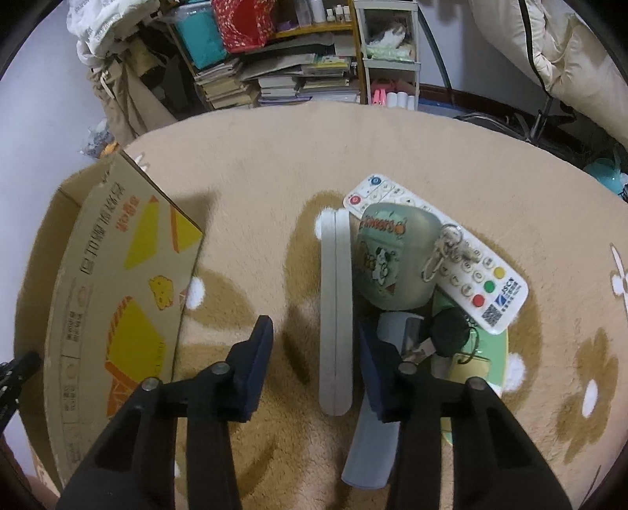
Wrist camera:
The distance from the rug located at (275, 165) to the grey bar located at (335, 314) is 16.8 cm.
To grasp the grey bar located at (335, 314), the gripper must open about 1.6 cm.
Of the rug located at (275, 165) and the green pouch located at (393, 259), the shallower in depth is the green pouch.
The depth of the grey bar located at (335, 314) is 11.0 cm.
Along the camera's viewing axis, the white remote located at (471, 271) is 12.2 cm out.
